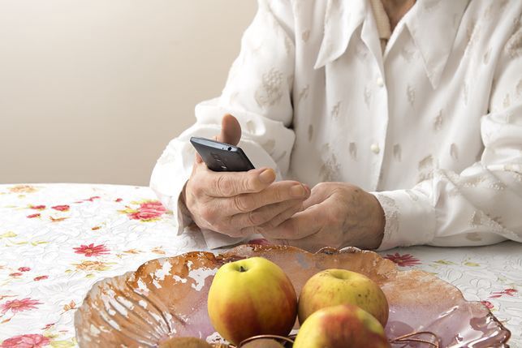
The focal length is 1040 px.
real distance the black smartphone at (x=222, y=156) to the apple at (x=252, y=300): 28 cm
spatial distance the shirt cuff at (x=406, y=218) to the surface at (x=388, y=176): 27 cm
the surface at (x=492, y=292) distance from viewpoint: 109 cm
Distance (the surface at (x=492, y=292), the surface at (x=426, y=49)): 46 cm
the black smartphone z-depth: 114 cm
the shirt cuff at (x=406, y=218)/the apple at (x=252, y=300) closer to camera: the apple
